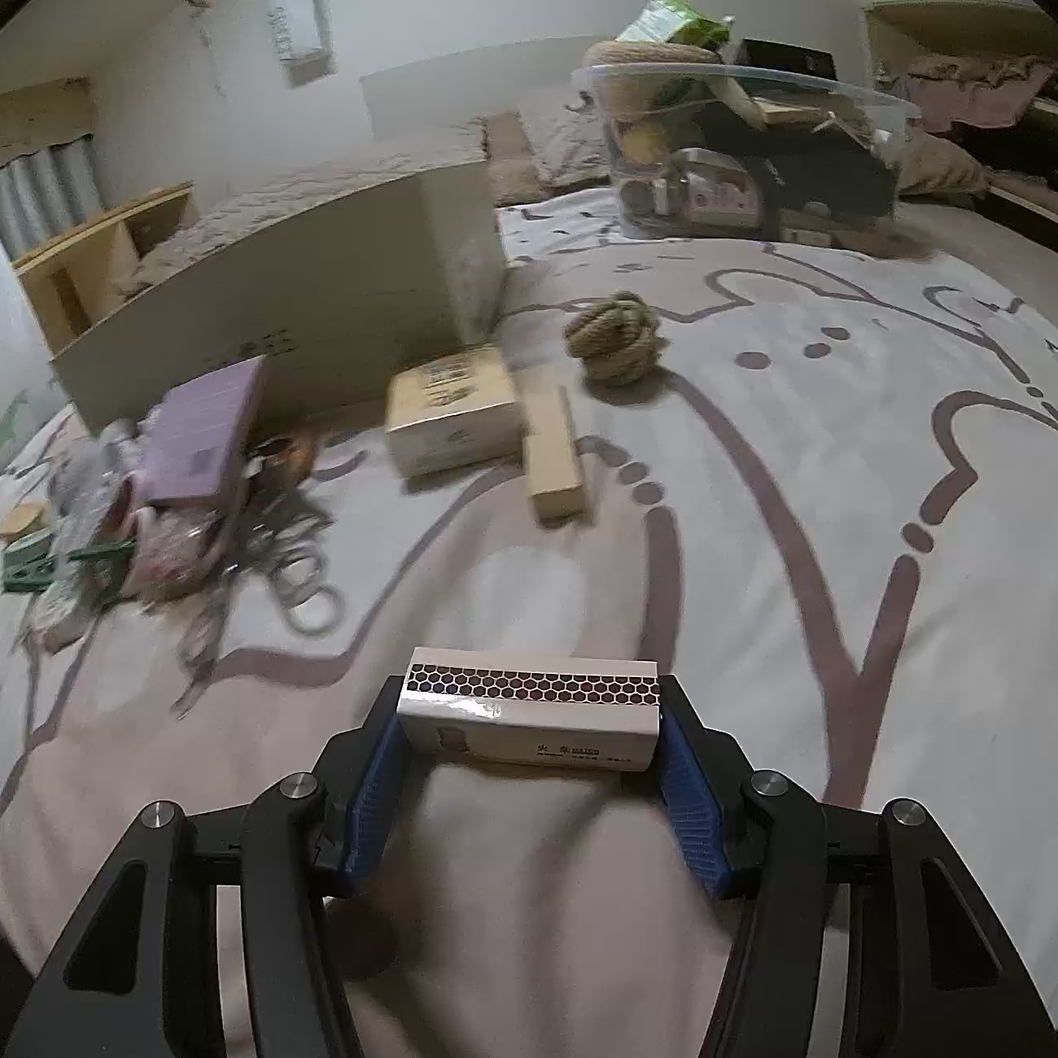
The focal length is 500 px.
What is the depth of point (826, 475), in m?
0.161
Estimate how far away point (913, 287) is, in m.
0.300
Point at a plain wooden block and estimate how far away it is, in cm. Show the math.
Position in the image: (552, 456)
Edge pixels: (522, 449), (575, 437)
Size in the image = sqrt((575 - 522)**2 + (449 - 437)**2) = 54 px
Physical size ~ 2.0 cm
Depth = focal length * physical size / size in the image = 500 * 2.0 / 54 = 18.5 cm
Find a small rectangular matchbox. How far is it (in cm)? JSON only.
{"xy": [527, 711], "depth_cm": 9.9}
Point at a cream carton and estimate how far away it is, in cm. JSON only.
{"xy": [449, 410], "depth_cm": 18.5}
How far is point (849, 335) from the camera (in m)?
0.240
